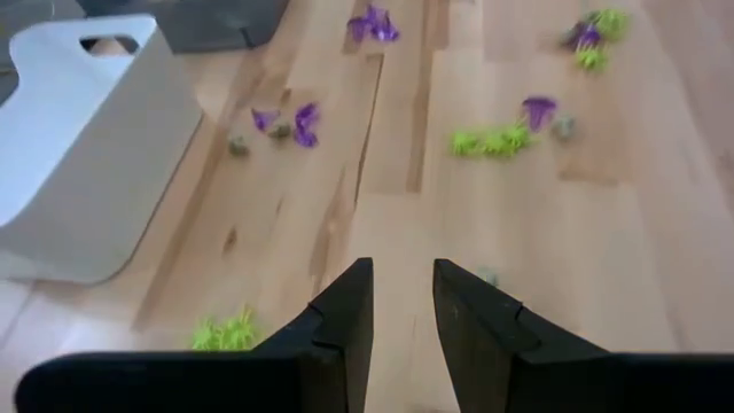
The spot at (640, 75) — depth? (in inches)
10.8 inches
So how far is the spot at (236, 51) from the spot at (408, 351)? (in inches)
13.4 inches
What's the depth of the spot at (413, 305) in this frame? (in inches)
8.3 inches
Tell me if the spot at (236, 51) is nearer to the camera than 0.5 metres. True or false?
true
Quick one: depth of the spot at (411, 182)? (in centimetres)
25.7 centimetres
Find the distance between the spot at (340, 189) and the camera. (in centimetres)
26.3 centimetres
